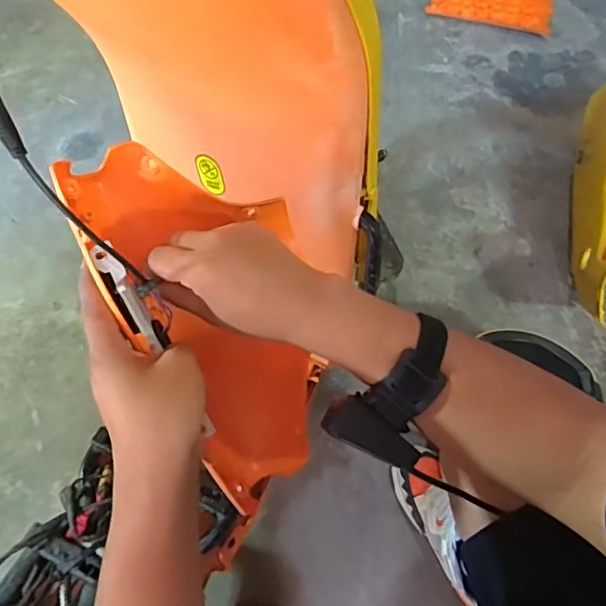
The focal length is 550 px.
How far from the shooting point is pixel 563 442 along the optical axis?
14.48 inches

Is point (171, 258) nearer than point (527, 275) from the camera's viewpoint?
Yes

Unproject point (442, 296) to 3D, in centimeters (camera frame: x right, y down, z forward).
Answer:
(26.7, -1.4, 103.9)

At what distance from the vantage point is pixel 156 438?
339mm

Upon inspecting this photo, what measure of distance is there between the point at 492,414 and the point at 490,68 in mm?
1211

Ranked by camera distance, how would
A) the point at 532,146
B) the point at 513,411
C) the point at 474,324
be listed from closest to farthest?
1. the point at 513,411
2. the point at 474,324
3. the point at 532,146

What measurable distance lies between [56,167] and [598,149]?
966mm

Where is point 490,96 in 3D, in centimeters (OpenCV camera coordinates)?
(46.6, -51.3, 130.1)

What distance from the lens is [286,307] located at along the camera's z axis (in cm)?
39.0

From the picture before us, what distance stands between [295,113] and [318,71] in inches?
2.49

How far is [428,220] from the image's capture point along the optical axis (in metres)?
1.124

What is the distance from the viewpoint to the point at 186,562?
0.347 metres

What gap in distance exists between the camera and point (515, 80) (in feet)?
4.275

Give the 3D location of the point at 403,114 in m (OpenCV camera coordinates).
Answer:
(0.243, -0.457, 1.284)

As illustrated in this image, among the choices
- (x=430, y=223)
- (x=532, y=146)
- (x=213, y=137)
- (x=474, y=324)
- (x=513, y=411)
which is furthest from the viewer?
(x=532, y=146)

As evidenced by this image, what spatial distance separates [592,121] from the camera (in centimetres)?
101.8

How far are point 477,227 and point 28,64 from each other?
47.21 inches

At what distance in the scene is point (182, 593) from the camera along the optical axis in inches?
13.36

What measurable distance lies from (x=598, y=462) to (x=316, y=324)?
0.204 m

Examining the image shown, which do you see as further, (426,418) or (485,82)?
(485,82)

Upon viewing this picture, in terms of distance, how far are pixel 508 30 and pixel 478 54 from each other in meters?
0.148

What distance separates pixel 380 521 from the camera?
872 mm

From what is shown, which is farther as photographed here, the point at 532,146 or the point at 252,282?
the point at 532,146
